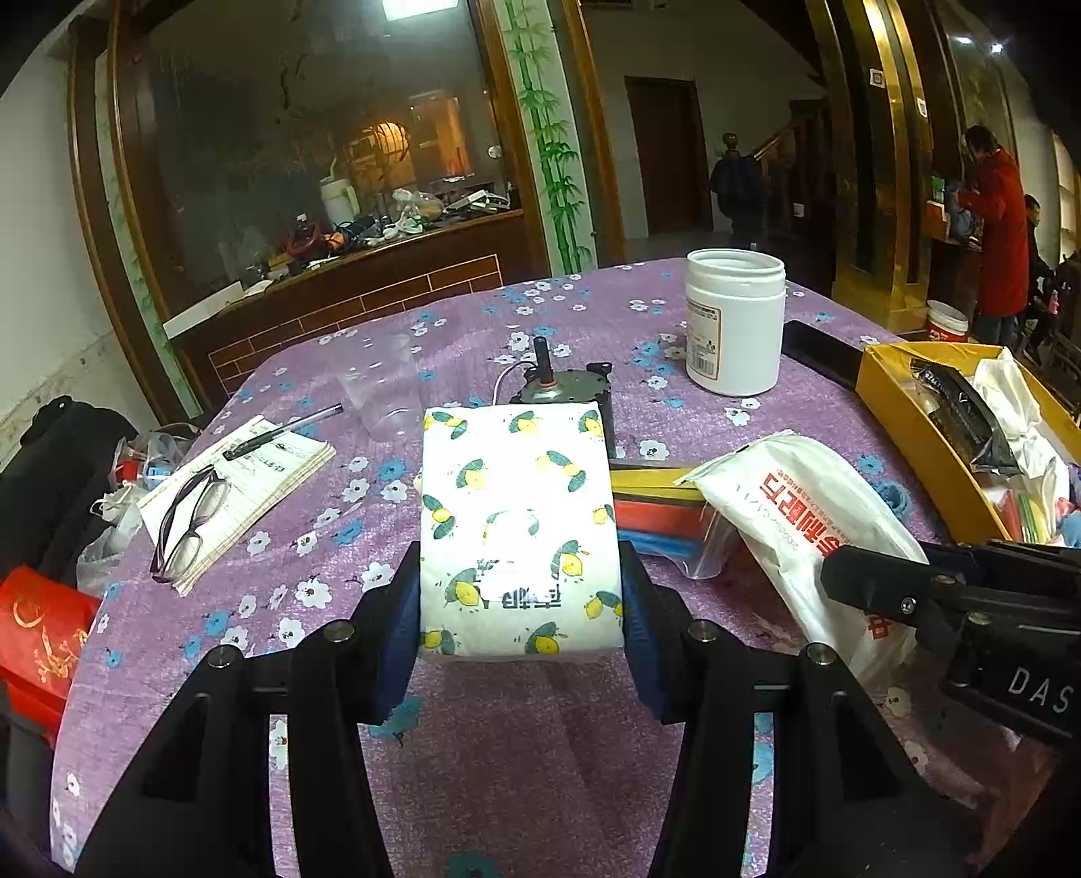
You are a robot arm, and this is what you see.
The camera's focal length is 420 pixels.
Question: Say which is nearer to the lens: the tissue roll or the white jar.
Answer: the tissue roll

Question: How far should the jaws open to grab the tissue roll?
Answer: approximately 5.0 centimeters

